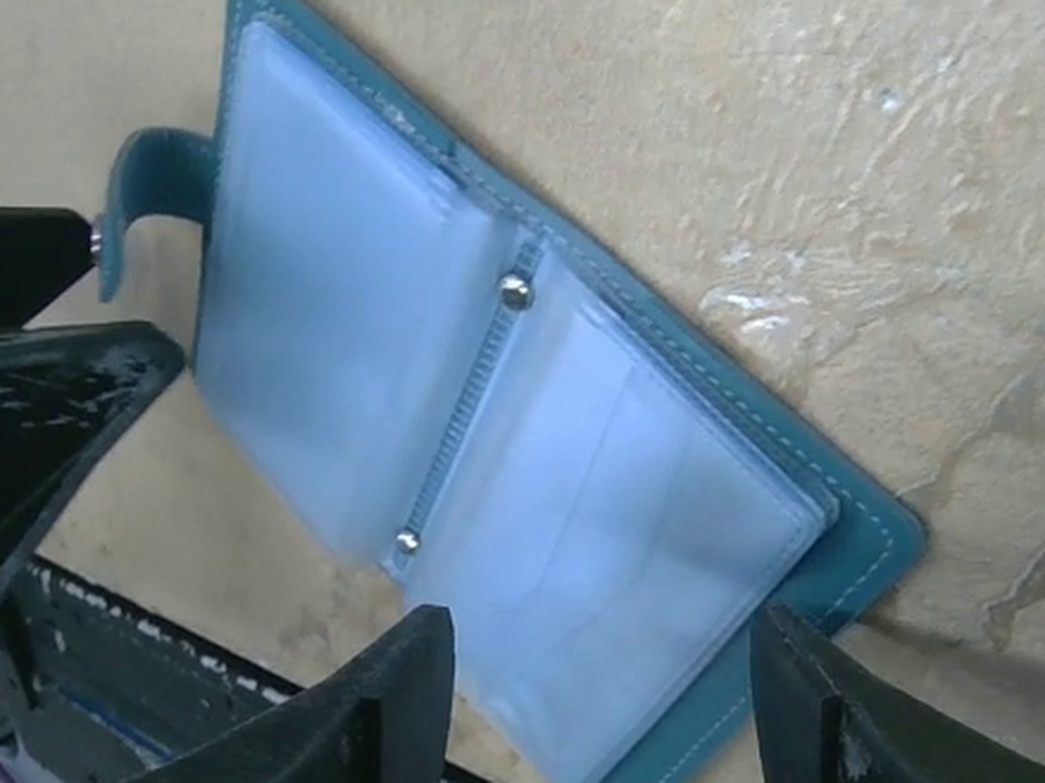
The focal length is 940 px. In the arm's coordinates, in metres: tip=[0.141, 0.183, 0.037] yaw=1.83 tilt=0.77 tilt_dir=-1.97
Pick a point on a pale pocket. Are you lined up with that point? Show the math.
Pale pocket: at (629, 548)
Where the gripper would land if lowered vertically: (665, 579)
Offset right in the picture: about -0.008 m
Offset up in the picture: about 0.004 m
Picture right, in the arm's axes = (cos(yaw), sin(yaw)) = (cos(1.83), sin(1.83)) = (-0.256, 0.967)
Picture up, in the arm's axes = (-sin(yaw), cos(yaw)) = (-0.967, -0.256)
Move = offset right * picture right + offset up * picture up = -0.008 * (-0.256, 0.967) + 0.004 * (-0.967, -0.256) = (-0.002, -0.009) m
Goal = tip + move = (0.141, 0.183) + (-0.002, -0.009) = (0.139, 0.174) m
Length of the move = sqrt((-0.002)^2 + (-0.009)^2) = 0.009 m
Lined up (within 0.02 m)? 0.009 < 0.02, so yes
